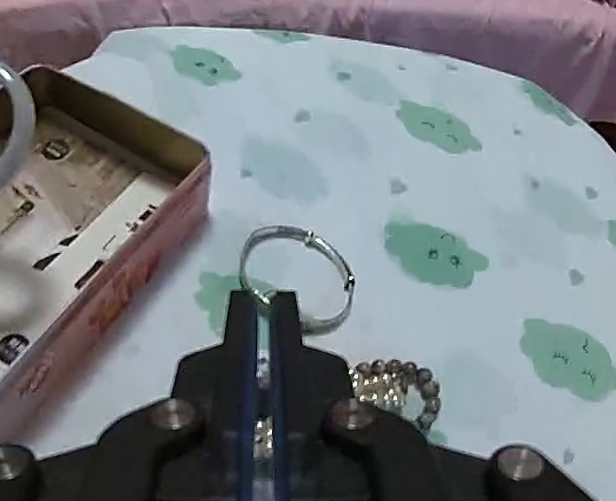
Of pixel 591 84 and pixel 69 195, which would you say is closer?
pixel 69 195

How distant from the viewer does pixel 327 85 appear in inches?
16.23

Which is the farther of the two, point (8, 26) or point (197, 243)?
point (8, 26)

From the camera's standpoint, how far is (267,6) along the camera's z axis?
84.1 cm

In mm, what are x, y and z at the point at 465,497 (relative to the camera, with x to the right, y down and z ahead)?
(24, 38, 74)

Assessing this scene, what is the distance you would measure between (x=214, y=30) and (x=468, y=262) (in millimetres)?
295

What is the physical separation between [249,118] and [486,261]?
0.628 ft

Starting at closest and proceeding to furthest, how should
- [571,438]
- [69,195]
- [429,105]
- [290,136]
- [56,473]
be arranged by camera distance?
[56,473] → [571,438] → [69,195] → [290,136] → [429,105]

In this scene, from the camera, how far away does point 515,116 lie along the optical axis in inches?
16.30

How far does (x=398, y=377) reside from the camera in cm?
26.4

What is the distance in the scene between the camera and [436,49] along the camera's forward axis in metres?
0.960

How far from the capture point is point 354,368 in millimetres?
274

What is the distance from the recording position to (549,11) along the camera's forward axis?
982 millimetres

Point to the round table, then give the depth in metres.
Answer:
(495, 186), 0.364 metres

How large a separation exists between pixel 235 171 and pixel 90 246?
108 millimetres

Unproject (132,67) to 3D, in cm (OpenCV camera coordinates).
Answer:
(-13.8, -14.2, 39.5)

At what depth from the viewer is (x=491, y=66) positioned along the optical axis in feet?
3.321

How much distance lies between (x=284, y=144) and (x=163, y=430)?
308 millimetres

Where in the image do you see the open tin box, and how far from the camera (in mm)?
(172,140), 309 mm
